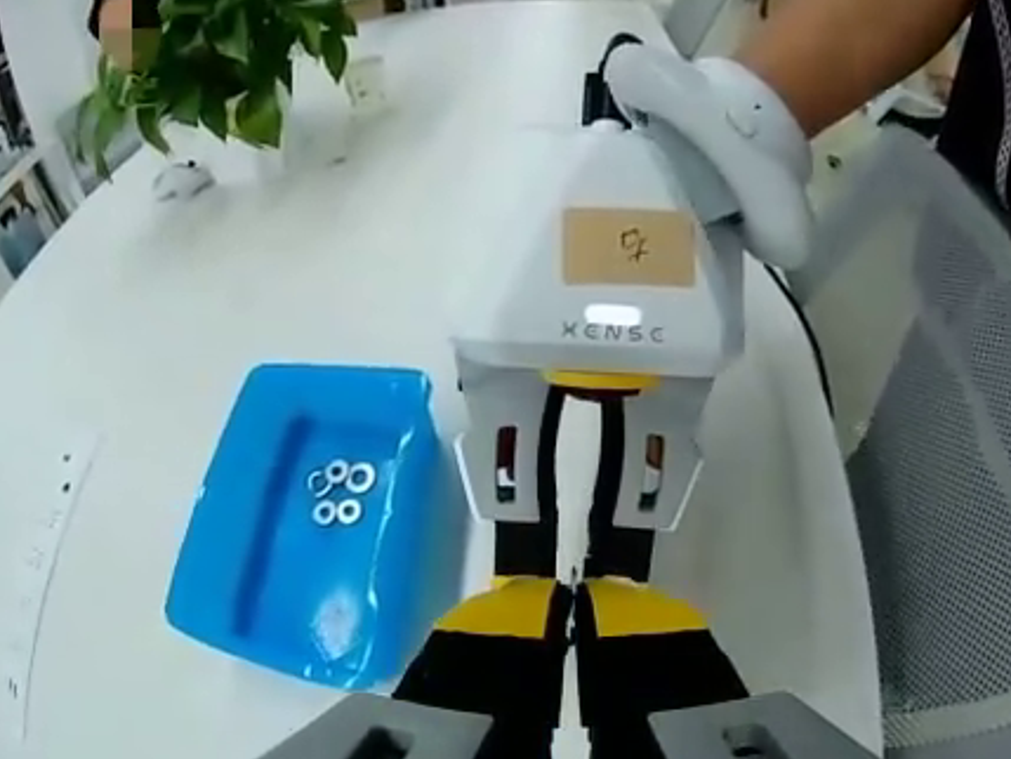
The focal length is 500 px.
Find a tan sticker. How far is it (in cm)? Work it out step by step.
Pixel: (611, 246)
Edge pixels: (563, 245), (693, 249)
Size in pixels = √((693 - 563)² + (249 - 245)²) = 130 px
True size ≈ 2.5 cm
Distance from the camera = focal length · true size / size in pixels = 500 · 2.5 / 130 = 9.6 cm
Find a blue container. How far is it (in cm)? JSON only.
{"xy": [333, 606], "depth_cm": 22.1}
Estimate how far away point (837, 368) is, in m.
0.358
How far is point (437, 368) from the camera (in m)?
0.331
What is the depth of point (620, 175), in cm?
9.5
